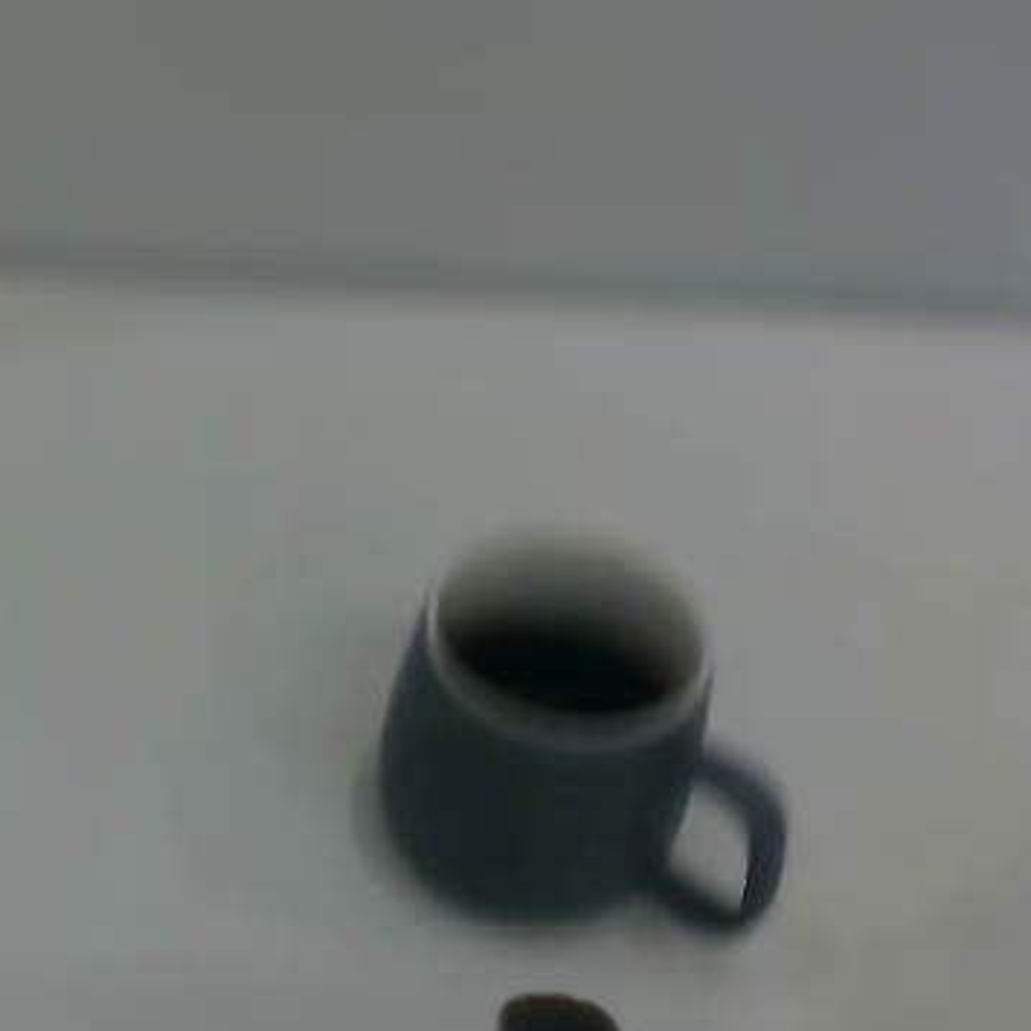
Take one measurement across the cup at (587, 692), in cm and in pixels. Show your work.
Real span ~ 10.8 cm
Edges: (575, 913), (595, 553)
Apparent span = sqrt((595 - 575)**2 + (913 - 553)**2) = 361 px
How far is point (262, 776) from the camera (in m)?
0.571
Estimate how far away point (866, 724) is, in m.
0.597
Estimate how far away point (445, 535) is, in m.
0.653
